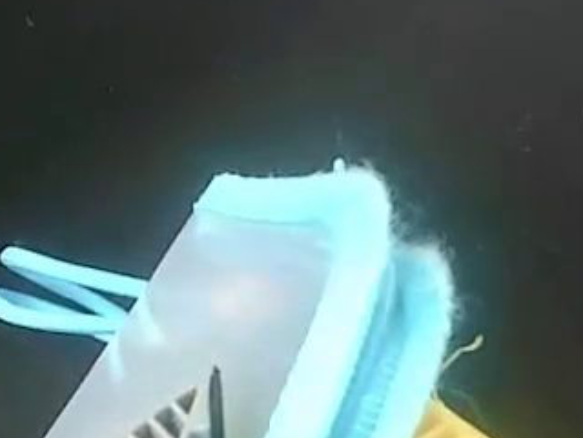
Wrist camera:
range to the spot at (33,44) ... 37 cm
point-to-point distance the spot at (490,42)–the spot at (554,234) ... 9 cm
the spot at (490,42) observed depth ... 34 cm
the spot at (470,309) distance to camera ... 28 cm
the spot at (542,97) distance from viewpoint ... 33 cm
sensor-to-spot at (483,378) distance ... 27 cm
camera-to-spot at (554,234) distance ... 29 cm
